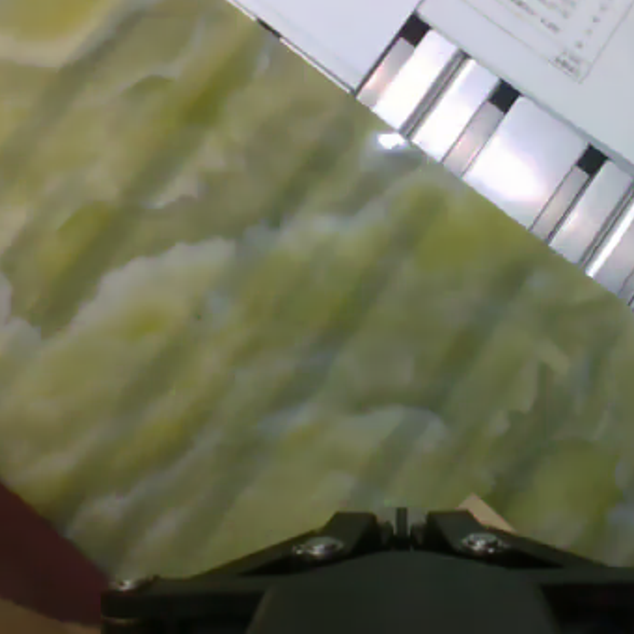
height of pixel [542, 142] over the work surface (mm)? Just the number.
0
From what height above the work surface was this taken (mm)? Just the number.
299
